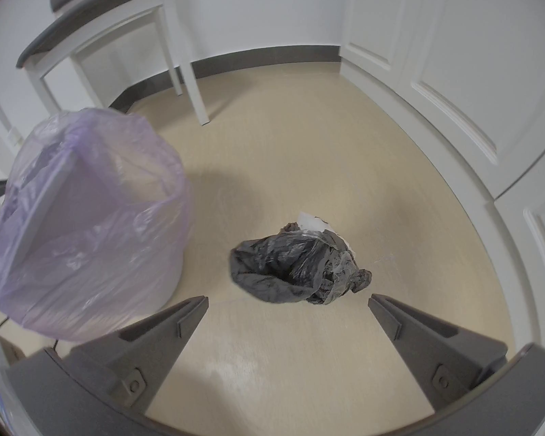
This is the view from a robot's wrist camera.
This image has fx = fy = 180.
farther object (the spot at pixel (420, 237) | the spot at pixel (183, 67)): spot at pixel (183, 67)
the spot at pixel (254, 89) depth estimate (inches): 22.7
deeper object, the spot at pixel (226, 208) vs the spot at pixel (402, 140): spot at pixel (402, 140)
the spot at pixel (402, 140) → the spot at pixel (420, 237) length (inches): 11.7
